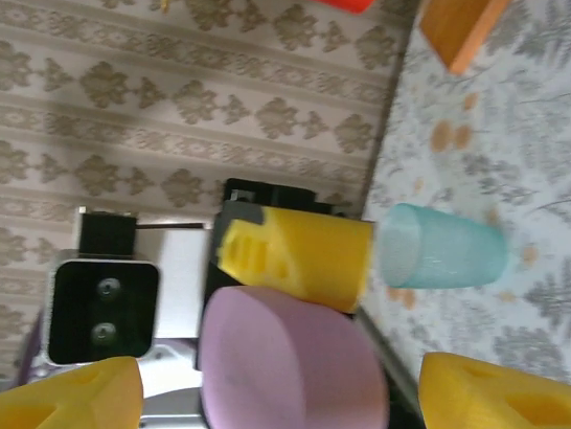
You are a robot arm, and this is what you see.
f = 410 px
Depth estimate for the teal cup seen at x=440, y=260, please. Give it in millimeters.
Answer:
343 mm
Depth estimate for the case seen at x=288, y=381, please. Give it in millimeters.
Answer:
80 mm
Depth estimate for the point at x=356, y=265, please. Give it in millimeters.
Answer:
112 mm
Depth estimate for the point at x=64, y=393, please. Give it in millimeters.
Answer:
71 mm
Depth estimate for the point at x=312, y=41, please. Give it in millimeters.
Answer:
652 mm
Depth estimate for the point at x=94, y=64, please. Give it in millimeters.
Answer:
599 mm
